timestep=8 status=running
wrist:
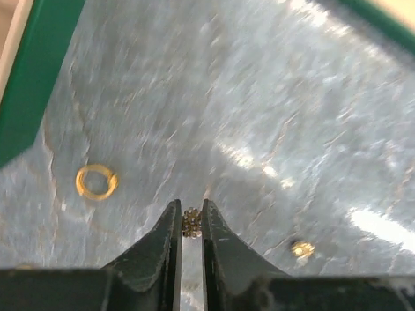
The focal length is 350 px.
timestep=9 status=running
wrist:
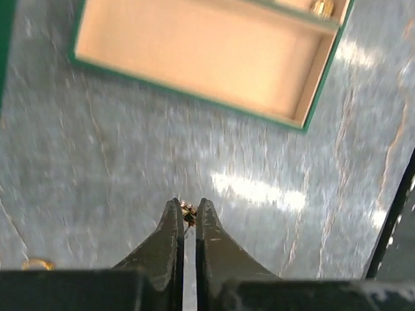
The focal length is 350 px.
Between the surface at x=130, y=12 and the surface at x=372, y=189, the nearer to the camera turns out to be the surface at x=130, y=12.
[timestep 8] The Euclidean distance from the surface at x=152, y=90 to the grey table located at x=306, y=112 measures ninety-two millimetres.
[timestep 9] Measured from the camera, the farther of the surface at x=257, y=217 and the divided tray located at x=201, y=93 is the surface at x=257, y=217.
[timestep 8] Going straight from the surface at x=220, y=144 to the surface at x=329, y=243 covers one hundred six millimetres.
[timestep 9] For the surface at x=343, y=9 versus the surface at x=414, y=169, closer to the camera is the surface at x=343, y=9.
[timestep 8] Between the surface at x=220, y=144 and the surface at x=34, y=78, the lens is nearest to the surface at x=34, y=78.
